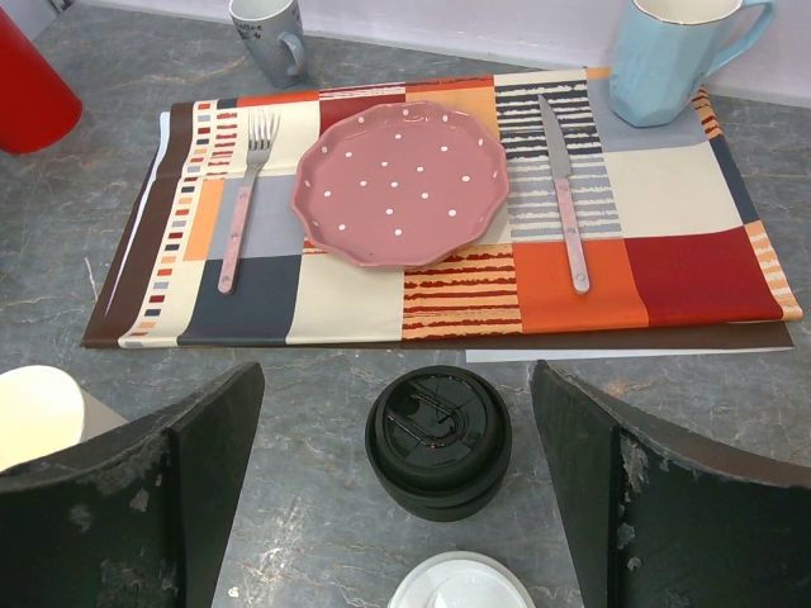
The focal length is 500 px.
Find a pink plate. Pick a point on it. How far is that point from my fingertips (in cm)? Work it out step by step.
Where the fingertips would meet: at (396, 374), depth ≈ 14.9 cm
Pink plate: at (403, 183), depth ≈ 45.8 cm
Forward = object depth − fingertip depth = 45.8 − 14.9 = 30.9 cm
Right of the fingertips ≈ 0.2 cm
Down from the fingertips ≈ -13.4 cm
Distance = √(forward² + right² + down²) = √(30.9² + 0.2² + (-13.4)²) = 33.7 cm
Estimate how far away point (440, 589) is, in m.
0.282
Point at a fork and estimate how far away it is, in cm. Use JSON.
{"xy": [262, 123], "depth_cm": 52.9}
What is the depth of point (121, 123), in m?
0.571
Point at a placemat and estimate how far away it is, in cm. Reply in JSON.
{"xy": [679, 253], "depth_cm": 39.4}
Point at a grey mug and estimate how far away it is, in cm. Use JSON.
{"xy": [269, 24], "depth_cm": 48.8}
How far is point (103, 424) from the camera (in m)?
0.288
